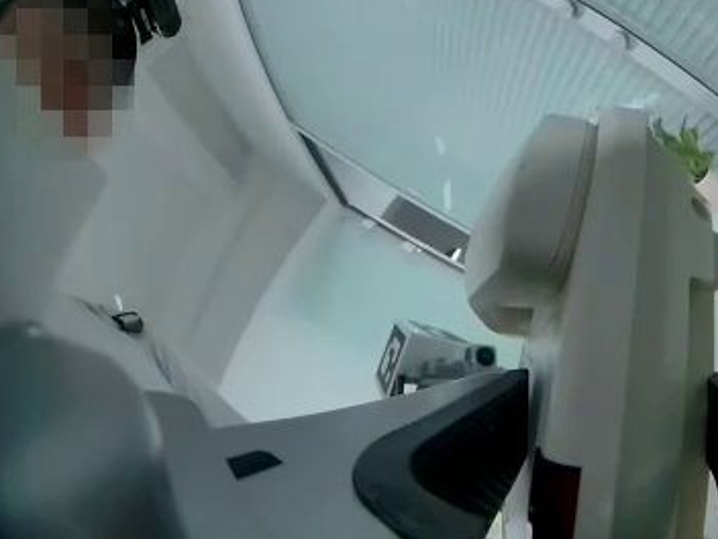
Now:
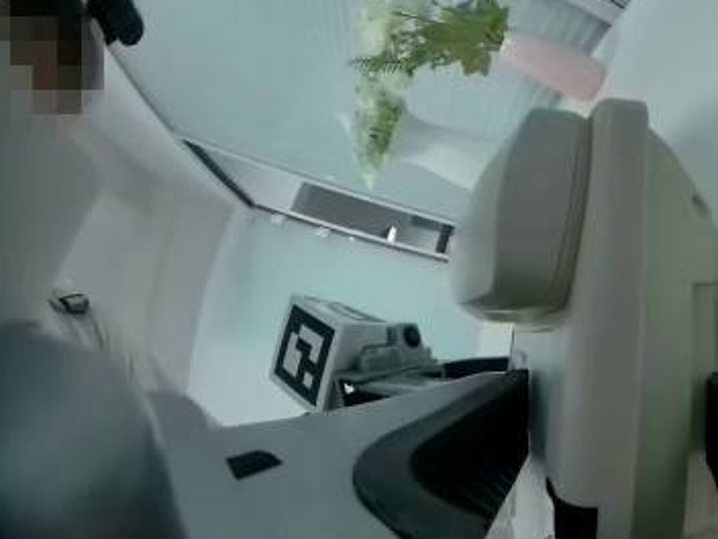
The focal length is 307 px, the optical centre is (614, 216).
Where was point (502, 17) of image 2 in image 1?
[704, 154]
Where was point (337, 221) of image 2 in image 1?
[419, 237]
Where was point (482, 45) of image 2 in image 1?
[681, 173]
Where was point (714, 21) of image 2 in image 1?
out of view
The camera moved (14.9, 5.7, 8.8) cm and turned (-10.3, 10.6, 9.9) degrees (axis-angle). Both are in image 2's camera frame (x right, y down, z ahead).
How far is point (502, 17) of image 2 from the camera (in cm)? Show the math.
Same point in image 1: (704, 154)
Lens distortion: too large to triangulate
Depth by eye ~ 29.2 cm
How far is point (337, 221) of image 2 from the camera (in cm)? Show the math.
Same point in image 1: (419, 237)
Lens distortion: too large to triangulate
Depth by eye ~ 162.7 cm
